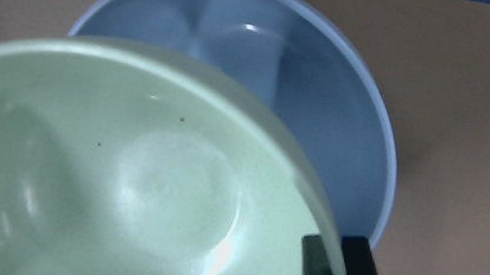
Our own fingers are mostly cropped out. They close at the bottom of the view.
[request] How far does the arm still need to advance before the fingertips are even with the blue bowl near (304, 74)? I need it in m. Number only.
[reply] 0.077
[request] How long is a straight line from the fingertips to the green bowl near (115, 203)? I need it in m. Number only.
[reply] 0.079
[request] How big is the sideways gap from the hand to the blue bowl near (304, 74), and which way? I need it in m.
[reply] 0.008 to the left
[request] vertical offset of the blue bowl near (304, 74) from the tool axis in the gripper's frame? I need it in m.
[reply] 0.049 up
